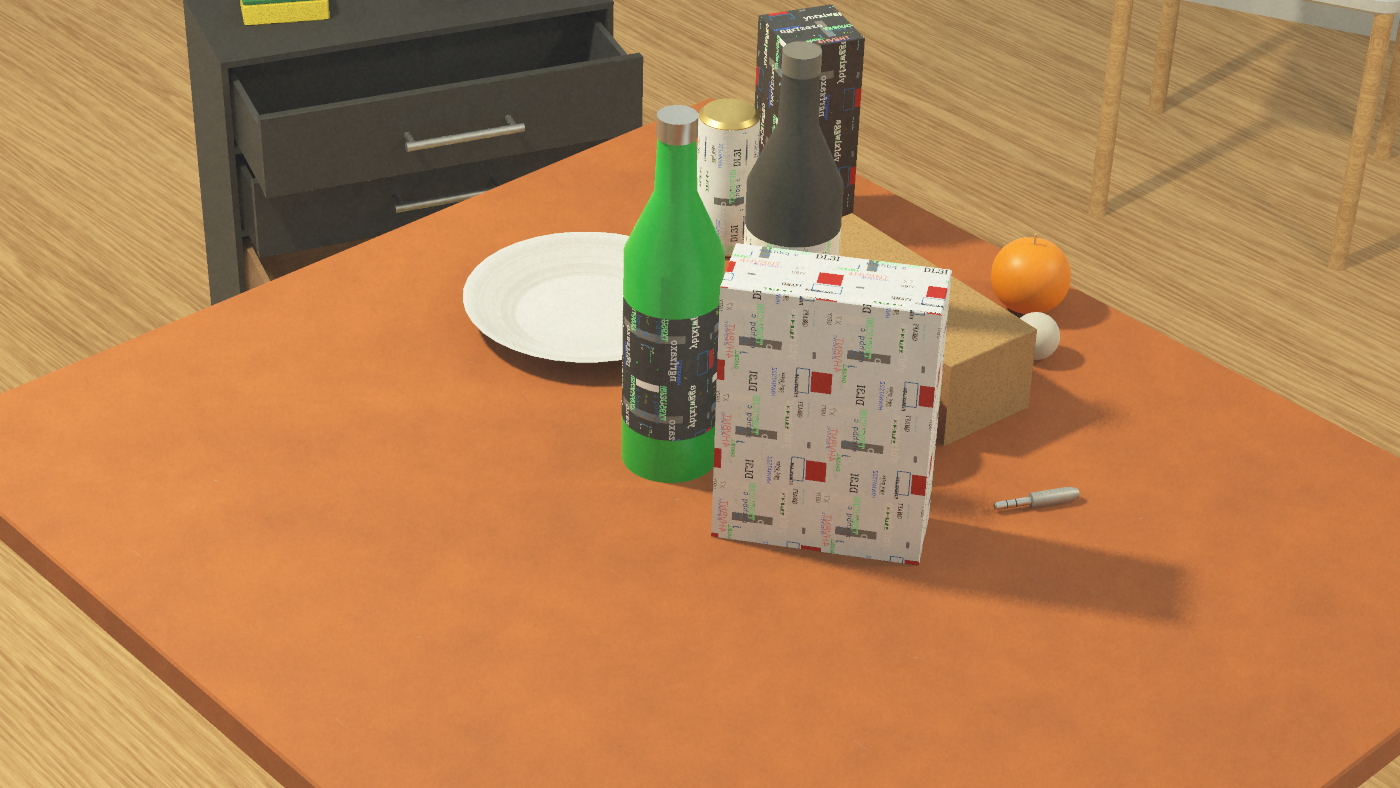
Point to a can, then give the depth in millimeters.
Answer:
(726, 164), 2263 millimeters

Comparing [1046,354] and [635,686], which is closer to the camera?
[635,686]

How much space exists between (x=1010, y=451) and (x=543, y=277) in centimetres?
44.8

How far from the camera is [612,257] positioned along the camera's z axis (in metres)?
2.29

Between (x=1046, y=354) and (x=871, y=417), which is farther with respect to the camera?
(x=1046, y=354)

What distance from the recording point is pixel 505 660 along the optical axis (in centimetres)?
186.0

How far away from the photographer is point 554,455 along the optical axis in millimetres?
2067

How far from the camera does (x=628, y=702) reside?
71.90 inches

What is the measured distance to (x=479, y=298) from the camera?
2222mm

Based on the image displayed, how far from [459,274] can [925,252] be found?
1.352 ft

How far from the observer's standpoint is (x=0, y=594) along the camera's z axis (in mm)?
3305

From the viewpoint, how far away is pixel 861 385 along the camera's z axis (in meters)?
1.88

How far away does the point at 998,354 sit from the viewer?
6.819ft

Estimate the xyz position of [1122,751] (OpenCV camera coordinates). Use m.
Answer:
(0.288, 0.244, 1.798)

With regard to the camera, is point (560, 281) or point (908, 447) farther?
point (560, 281)

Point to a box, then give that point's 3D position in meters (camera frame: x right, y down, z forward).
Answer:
(827,402), at (0.092, 0.006, 1.897)

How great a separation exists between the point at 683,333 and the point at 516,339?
25.7 cm

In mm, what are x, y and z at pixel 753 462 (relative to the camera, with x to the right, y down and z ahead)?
(39, 50, 1939)

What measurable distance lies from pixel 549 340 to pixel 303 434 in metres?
0.23
